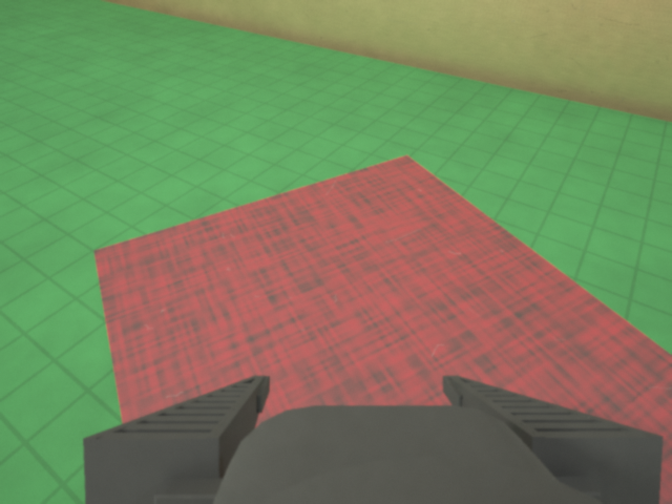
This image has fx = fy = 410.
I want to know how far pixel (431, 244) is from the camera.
11.8 in.
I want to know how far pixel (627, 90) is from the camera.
18.4 in.
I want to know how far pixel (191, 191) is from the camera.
13.9 in.
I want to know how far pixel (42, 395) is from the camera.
8.6 in.
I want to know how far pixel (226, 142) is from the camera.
16.4 in.
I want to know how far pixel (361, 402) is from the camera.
8.3 in.
